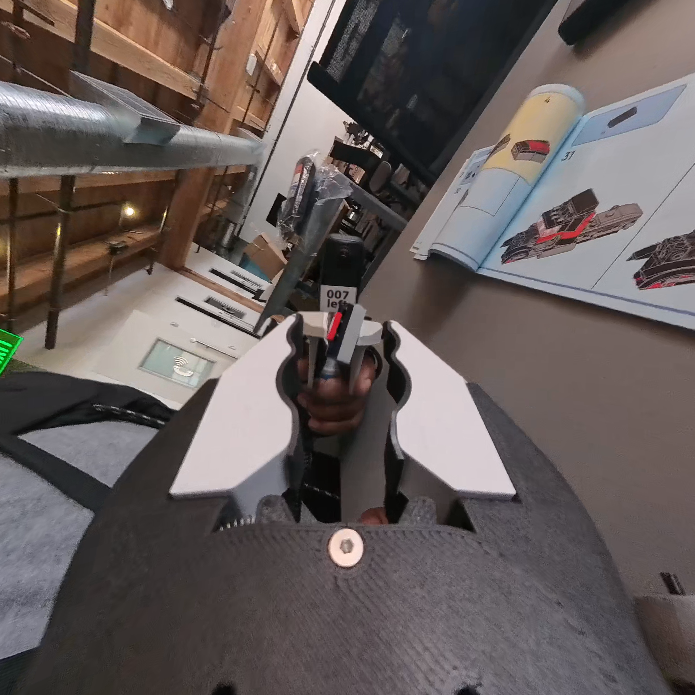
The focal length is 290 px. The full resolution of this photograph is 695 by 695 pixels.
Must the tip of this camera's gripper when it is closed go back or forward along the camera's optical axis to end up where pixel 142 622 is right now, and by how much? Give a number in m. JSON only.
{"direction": "back", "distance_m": 0.111}

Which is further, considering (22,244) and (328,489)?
(22,244)

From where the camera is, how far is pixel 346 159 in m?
2.989

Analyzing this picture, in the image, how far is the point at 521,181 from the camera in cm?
21.0

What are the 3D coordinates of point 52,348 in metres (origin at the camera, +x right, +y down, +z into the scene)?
(-3.454, 0.011, 3.412)

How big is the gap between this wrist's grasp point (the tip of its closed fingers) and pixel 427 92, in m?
0.857

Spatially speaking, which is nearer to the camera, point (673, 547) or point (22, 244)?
point (673, 547)

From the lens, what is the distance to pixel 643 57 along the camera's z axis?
18.7 centimetres

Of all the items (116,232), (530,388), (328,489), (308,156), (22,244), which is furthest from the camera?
(116,232)

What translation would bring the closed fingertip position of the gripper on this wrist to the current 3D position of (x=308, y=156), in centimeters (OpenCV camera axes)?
(-20.3, -97.6, 136.3)

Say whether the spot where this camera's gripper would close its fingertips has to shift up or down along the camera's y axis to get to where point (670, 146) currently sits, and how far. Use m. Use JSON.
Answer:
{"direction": "up", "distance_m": 0.086}

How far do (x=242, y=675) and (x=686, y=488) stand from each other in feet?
0.447

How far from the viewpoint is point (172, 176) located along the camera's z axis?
4.542 meters

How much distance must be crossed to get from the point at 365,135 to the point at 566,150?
4922 mm

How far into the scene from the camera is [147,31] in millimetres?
3301

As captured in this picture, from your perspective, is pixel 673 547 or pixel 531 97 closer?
pixel 673 547

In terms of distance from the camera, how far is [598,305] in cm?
14.5

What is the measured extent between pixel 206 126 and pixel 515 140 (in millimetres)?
5928

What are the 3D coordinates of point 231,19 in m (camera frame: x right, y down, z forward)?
(-1.603, -4.549, 4.043)

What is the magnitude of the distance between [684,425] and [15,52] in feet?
11.060

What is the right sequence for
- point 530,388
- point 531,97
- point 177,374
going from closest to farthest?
1. point 530,388
2. point 531,97
3. point 177,374

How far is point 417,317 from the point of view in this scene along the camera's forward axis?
300 mm

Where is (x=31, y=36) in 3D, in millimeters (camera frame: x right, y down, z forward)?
(-2435, -2402, 2248)

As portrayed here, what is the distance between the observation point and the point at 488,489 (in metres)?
0.064

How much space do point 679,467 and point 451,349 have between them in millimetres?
141

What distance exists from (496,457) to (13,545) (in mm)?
294

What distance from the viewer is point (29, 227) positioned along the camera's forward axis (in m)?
3.081
